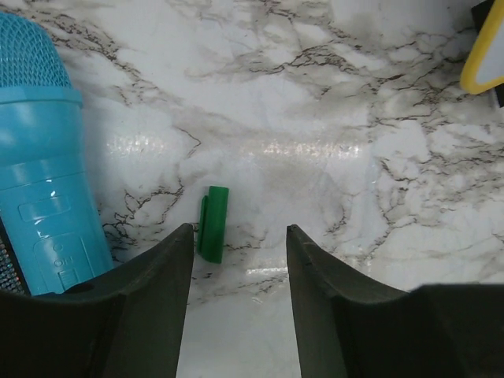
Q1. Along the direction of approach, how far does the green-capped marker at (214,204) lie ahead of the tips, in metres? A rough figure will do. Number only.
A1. 0.02

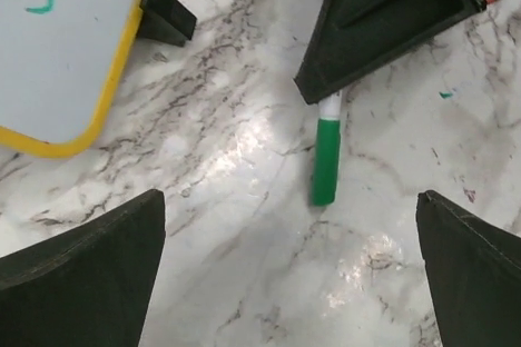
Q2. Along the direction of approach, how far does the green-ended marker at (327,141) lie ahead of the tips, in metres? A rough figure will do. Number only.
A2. 0.05

